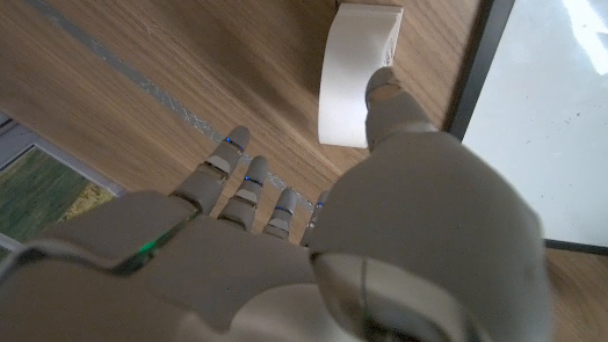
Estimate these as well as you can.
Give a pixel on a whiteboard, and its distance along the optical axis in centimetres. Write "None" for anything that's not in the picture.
column 576, row 88, 20 cm
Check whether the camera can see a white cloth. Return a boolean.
False
